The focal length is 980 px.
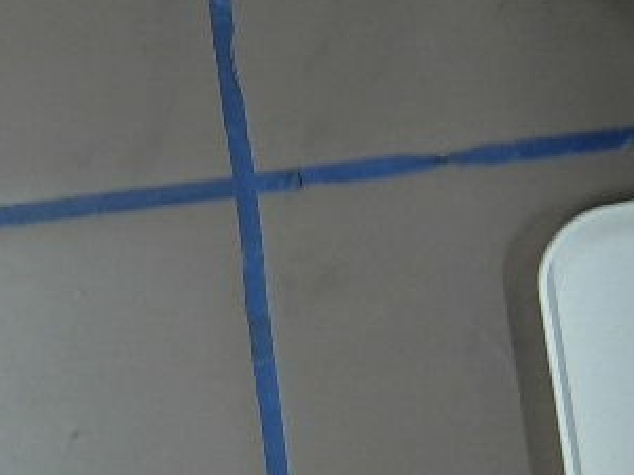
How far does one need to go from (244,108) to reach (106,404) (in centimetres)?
15.1

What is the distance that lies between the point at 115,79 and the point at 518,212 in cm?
19.2

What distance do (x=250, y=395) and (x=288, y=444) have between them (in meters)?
0.03

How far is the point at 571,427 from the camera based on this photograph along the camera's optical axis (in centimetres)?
47.4

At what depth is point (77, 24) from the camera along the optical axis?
0.42 m

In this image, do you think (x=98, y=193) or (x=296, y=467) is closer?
(x=98, y=193)

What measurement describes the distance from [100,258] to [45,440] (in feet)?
0.30

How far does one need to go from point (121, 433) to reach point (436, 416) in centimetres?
14.7

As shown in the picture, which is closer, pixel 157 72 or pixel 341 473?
pixel 157 72

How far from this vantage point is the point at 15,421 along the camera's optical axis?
44.6 cm

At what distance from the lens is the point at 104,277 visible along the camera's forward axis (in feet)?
1.45

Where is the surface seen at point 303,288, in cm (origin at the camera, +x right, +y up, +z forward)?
(-0.7, -2.3, 45.4)

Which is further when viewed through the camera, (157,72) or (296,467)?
(296,467)

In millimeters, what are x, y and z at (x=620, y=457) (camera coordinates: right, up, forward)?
(139, -102, 480)

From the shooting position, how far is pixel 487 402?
0.47 meters

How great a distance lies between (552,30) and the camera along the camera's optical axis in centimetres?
45.2

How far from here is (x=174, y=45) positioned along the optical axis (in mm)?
432

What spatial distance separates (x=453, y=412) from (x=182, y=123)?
0.604 ft

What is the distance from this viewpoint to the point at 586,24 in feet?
1.49

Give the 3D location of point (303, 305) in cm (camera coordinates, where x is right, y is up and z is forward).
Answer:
(-0.7, -3.1, 45.5)

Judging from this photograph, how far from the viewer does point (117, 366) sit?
44.9 cm
